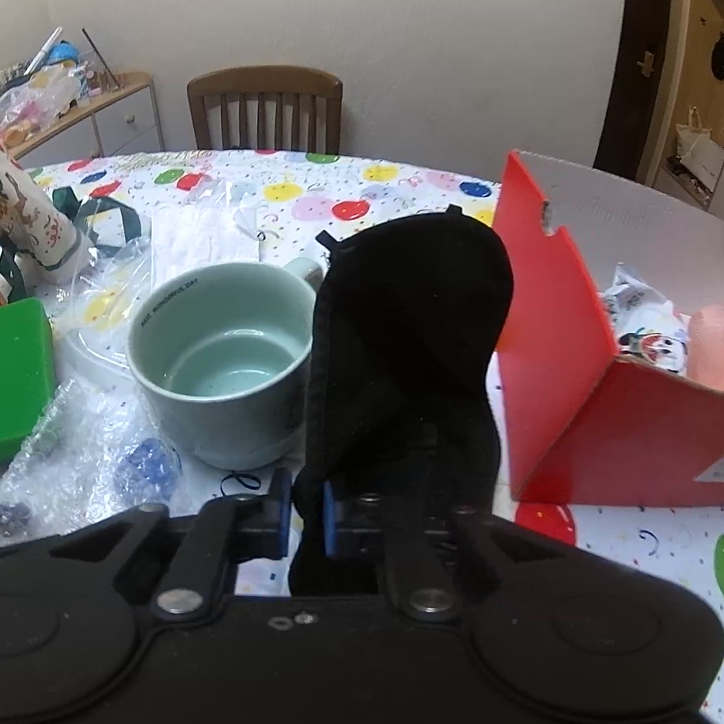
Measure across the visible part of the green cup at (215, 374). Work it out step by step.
Physical size ≈ 9.3 cm
Edge pixels: (204, 460), (230, 262)
Size in pixels = sqrt((230 - 204)^2 + (460 - 262)^2) = 200 px
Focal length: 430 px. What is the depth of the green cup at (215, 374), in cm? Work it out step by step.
Depth = focal length * physical size / size in pixels = 430 * 9.3 / 200 = 20.0 cm
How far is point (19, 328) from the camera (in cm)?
22.2
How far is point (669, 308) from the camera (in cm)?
21.6
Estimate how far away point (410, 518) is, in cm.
9.4
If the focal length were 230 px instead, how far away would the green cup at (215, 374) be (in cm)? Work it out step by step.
Depth = focal length * physical size / size in pixels = 230 * 9.3 / 200 = 10.7 cm
